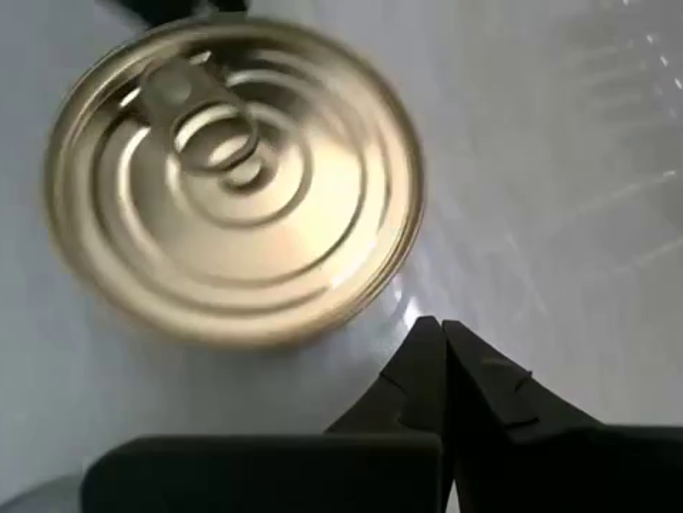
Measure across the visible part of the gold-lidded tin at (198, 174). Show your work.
Real size ≈ 8.8 cm
Opposite edges: (47, 149), (420, 212)
Size in pixels = √((420 - 47)² + (212 - 149)²) = 378 px
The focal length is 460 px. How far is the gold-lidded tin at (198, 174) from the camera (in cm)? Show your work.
Depth = focal length × real size / size in pixels = 460 × 8.8 / 378 = 10.7 cm
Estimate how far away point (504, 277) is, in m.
0.163
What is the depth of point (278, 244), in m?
0.110
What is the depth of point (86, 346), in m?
0.133
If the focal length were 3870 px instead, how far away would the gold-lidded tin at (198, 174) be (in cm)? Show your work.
Depth = focal length × real size / size in pixels = 3870 × 8.8 / 378 = 90.1 cm
